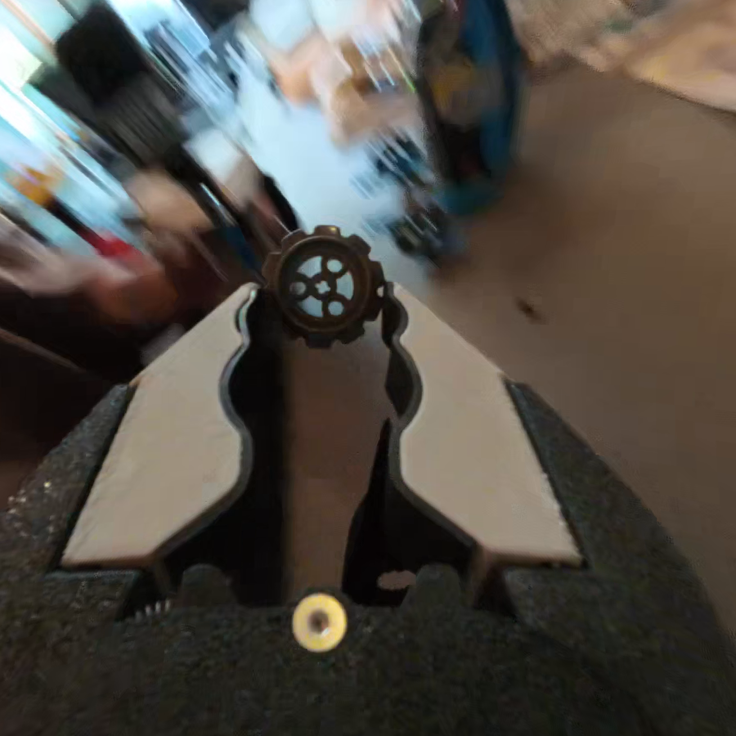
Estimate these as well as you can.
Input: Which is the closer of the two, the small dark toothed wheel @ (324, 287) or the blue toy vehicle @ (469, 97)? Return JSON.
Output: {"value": "small dark toothed wheel"}
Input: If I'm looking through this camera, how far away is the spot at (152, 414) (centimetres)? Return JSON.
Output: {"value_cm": 8.2}
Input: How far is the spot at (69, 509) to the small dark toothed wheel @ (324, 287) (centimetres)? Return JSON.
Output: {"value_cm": 9.6}
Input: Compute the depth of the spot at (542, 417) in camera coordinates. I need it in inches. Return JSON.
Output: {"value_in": 3.5}
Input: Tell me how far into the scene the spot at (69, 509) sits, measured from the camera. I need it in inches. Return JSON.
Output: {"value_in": 2.6}
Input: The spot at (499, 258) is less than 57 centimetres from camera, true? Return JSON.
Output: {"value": true}
